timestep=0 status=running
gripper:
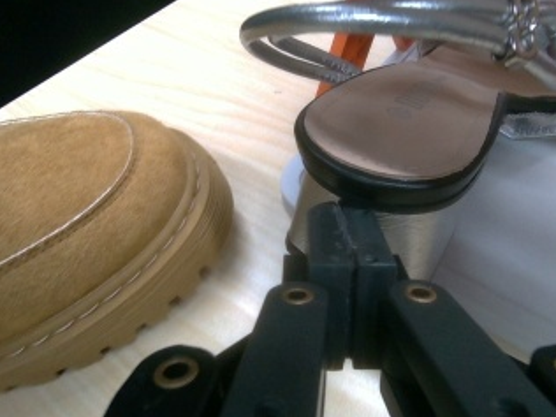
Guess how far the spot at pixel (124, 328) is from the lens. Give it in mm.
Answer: 155 mm
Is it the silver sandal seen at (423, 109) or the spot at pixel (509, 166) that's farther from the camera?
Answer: the spot at pixel (509, 166)
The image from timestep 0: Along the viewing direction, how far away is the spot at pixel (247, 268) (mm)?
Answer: 180 mm
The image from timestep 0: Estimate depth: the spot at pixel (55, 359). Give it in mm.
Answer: 148 mm
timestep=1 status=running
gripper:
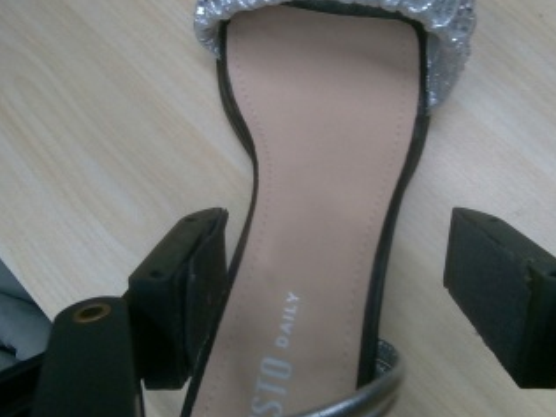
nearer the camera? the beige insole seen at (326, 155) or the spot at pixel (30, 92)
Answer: the beige insole seen at (326, 155)
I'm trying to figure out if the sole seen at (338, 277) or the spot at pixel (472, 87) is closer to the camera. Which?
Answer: the sole seen at (338, 277)
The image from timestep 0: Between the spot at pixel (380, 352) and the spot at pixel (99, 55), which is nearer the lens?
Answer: the spot at pixel (380, 352)
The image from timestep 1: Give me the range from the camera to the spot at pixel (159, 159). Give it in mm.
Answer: 174 mm
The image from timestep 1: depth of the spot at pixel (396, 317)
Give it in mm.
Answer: 147 mm
